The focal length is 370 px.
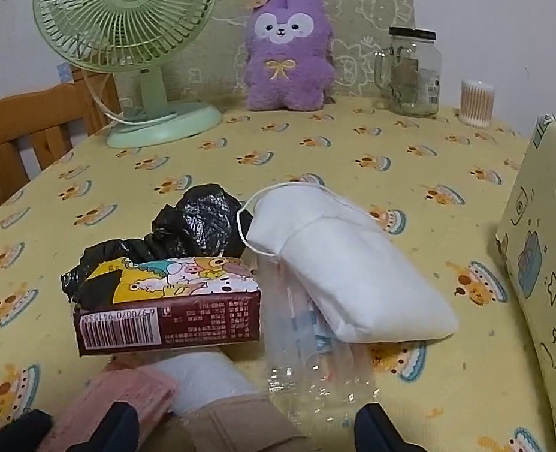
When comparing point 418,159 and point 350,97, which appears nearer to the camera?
point 418,159

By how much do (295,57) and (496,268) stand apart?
428 millimetres

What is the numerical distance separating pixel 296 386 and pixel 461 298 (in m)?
0.112

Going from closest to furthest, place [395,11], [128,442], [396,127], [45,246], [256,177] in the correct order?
1. [128,442]
2. [45,246]
3. [256,177]
4. [396,127]
5. [395,11]

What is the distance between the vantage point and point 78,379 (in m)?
0.144

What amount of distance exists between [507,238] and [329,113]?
0.380 m

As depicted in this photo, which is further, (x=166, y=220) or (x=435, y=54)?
(x=435, y=54)

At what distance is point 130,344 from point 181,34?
15.80 inches

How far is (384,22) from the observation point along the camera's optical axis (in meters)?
0.560

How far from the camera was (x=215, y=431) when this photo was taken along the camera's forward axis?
10.5 cm

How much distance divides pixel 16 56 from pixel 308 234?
82.4 cm

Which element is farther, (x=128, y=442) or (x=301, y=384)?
(x=301, y=384)

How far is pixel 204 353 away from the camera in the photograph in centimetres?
13.5

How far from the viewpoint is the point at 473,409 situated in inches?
4.86

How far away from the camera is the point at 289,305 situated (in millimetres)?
145

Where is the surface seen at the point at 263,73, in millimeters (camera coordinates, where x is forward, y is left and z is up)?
(529, 18, 234)

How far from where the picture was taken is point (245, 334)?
13.0cm

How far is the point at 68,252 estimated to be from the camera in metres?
0.244

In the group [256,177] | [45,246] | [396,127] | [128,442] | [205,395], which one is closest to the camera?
[128,442]

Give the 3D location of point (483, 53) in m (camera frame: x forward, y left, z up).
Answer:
(0.553, -0.374, 0.339)

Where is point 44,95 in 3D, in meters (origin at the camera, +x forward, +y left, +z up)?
(0.626, 0.465, 0.304)

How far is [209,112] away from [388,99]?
0.893 feet

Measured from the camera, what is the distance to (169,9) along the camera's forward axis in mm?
368
